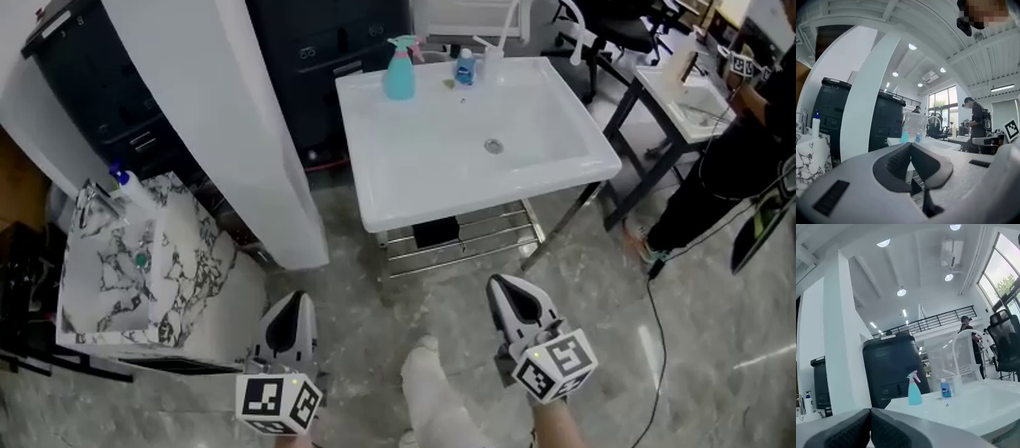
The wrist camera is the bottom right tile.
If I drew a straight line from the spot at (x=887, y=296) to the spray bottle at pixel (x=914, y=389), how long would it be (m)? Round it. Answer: 6.5 meters
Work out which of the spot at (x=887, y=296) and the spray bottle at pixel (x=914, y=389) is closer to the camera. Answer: the spray bottle at pixel (x=914, y=389)
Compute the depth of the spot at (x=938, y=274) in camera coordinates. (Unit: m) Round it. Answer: 5.9 meters
